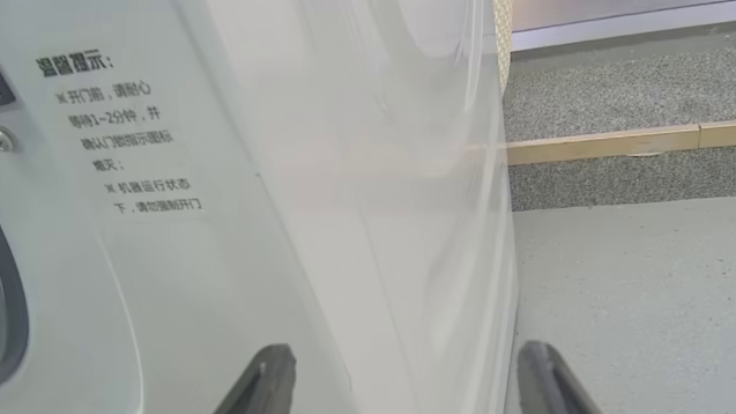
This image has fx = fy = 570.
(1) Distance from camera: which is greater, the surface at (74, 399) or the surface at (281, 118)?
Solution: surface at (74, 399)
(2) Looking at this photo, what's the depth of the surface at (236, 330), in millimetres? Just the number.
Solution: 197
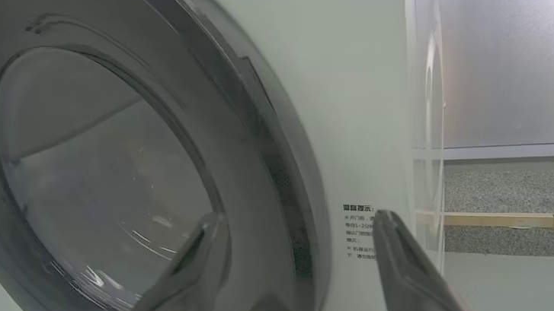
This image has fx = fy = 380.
(3) Distance from camera: which is greater, the surface at (137, 139) or the surface at (100, 15)?
Solution: surface at (137, 139)
(4) Looking at this photo, what's the depth of the surface at (123, 102), in millimetres? Just the number.
Solution: 370
